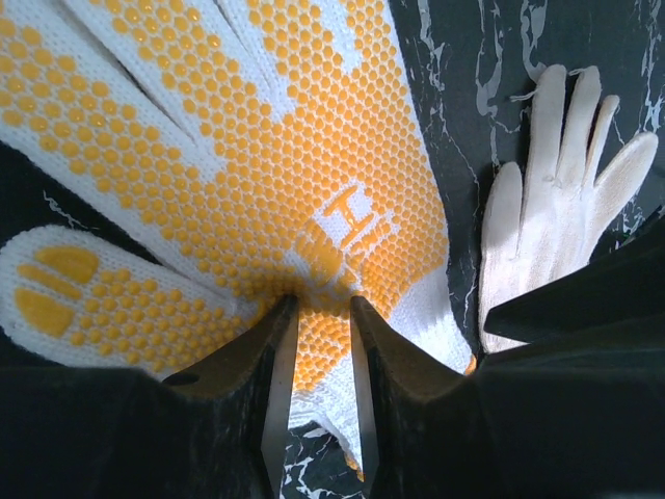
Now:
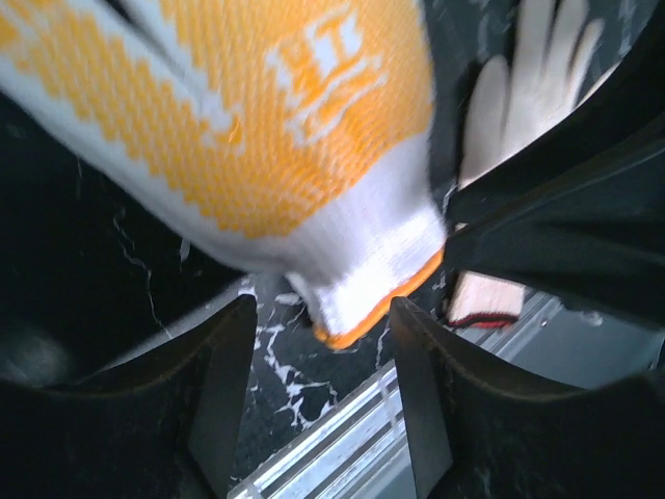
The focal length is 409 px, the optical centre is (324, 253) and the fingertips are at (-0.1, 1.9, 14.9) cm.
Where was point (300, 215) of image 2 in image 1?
[324, 367]
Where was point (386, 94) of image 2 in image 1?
[399, 242]
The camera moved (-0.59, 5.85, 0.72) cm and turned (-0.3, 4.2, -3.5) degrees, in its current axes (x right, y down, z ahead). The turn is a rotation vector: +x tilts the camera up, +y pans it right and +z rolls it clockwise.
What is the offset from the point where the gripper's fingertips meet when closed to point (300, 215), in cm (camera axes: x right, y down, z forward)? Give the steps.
In image 1: (324, 367)
Lens distortion: small
Corrected for the turn = (324, 367) rotated by (0.3, -4.2, 3.5) degrees = (287, 364)
Parallax in y = 364 - 215 = 149 px
Pixels from centre = 364 - 253 = 111 px
Depth = (focal length * move down - pixels from centre * move ahead) / parallax = (409 * 5.85 - 111 * 0.72) / 149 = (2392.65 - 79.92) / 149 = 2312.73 / 149 = 15.5 cm
Right of the camera = (x - centre x) * depth / focal length = (300 - 324) * 15.5 / 409 = -0.9 cm
Down from the camera = (y - centre y) * depth / focal length = (215 - 253) * 15.5 / 409 = -1.4 cm
Offset = (right, down, depth) - fingertips = (-0.9, -1.4, 15.5) - (-0.1, 1.9, 14.9) = (-0.8, -3.3, 0.6) cm
Is that point where the fingertips would close? no
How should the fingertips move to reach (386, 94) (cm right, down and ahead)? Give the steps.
In image 1: (399, 242)
Lens distortion: small
Corrected for the turn = (399, 242) rotated by (0.3, -4.2, 3.5) degrees = (369, 244)
Parallax in y = 244 - 94 = 150 px
Pixels from centre = 244 - 253 = -9 px
Depth = (focal length * move down - pixels from centre * move ahead) / parallax = (409 * 5.85 - (-9) * 0.72) / 150 = (2392.65 - (-6.48)) / 150 = 2399.13 / 150 = 16.0 cm
Right of the camera = (x - centre x) * depth / focal length = (386 - 324) * 16.0 / 409 = 2.4 cm
Down from the camera = (y - centre y) * depth / focal length = (94 - 253) * 16.0 / 409 = -6.2 cm
Offset = (right, down, depth) - fingertips = (2.4, -6.2, 16.0) - (-0.1, 1.9, 14.9) = (2.5, -8.1, 1.1) cm
Is that point where the fingertips would close? no
